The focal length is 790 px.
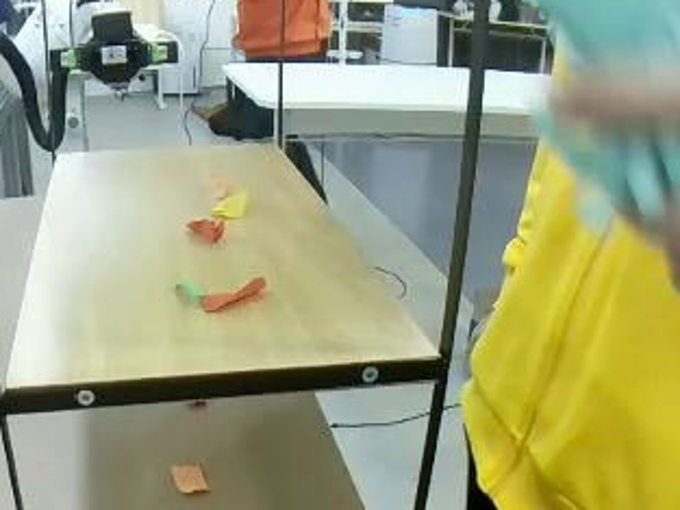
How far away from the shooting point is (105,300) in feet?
1.30

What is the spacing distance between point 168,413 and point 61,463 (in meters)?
0.10

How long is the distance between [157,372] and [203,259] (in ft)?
0.42

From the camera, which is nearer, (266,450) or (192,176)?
(266,450)

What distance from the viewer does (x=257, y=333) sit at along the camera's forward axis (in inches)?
14.62

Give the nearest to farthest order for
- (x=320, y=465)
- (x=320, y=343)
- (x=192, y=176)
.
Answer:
1. (x=320, y=343)
2. (x=320, y=465)
3. (x=192, y=176)

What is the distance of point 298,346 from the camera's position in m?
0.36

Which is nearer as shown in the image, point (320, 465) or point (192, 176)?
point (320, 465)

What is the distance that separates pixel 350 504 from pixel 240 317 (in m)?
0.18

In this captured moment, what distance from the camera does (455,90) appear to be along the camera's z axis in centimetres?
208.7

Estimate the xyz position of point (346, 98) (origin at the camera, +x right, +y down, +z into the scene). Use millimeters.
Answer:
(21, -374, 1861)

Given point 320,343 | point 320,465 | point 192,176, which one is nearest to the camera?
point 320,343

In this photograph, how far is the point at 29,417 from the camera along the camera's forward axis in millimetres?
560

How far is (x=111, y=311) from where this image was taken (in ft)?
1.26

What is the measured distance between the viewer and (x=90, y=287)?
1.341 ft

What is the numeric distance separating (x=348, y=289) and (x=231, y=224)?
120 mm

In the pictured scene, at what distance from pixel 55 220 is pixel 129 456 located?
0.575 ft

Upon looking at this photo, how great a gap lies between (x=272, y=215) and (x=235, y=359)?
19.7 centimetres

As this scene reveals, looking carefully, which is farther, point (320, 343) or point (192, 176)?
point (192, 176)

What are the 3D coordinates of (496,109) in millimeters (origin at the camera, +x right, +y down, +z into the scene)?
(391, -365, 1916)

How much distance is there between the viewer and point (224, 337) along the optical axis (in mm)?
366

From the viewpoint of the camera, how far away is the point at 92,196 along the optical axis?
55.0 cm

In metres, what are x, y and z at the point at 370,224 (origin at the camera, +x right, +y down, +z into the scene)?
(0.147, -0.147, 3.766)
